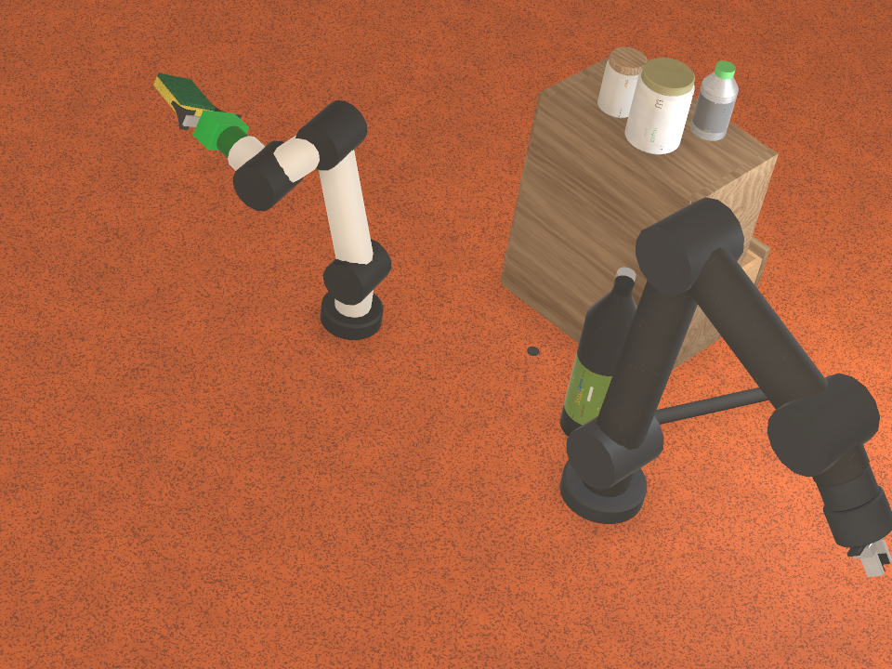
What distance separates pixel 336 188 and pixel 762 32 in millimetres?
1328

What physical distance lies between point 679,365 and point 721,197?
0.381 metres

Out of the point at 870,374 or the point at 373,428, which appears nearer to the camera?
the point at 373,428

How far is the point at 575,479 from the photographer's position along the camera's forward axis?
304.0 centimetres

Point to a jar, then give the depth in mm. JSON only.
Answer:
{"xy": [621, 81], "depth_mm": 3046}

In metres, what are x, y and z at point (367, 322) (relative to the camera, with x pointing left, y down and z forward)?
(0.128, -0.019, 3.229)

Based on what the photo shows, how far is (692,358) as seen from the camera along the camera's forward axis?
332.3cm

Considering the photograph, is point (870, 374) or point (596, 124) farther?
point (870, 374)

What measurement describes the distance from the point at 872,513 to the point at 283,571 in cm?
84.7

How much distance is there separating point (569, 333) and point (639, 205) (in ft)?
1.105

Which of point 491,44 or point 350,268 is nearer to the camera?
point 350,268

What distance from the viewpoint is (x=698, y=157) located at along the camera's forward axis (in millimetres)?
3056

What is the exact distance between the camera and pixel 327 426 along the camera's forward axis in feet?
10.166

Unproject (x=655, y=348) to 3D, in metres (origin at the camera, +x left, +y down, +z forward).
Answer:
(-0.294, 0.020, 2.788)

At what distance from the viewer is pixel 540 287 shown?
130.74 inches

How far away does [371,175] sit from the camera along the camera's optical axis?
3557 millimetres

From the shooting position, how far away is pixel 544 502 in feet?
9.993

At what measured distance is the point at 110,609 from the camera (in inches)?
109.83
